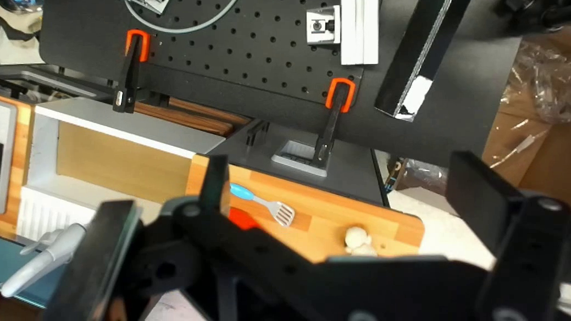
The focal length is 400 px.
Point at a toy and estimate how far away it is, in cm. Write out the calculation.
Pixel: (358, 238)
Opposite edges: (344, 240), (371, 241)
Apparent size = sqrt((371 - 344)^2 + (241 - 240)^2) = 27 px
Real size: about 4.2 cm
Distance = focal length * real size / apparent size = 400 * 4.2 / 27 = 62.2 cm
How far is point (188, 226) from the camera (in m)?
0.107
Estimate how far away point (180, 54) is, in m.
0.535
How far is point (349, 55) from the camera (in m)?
0.450
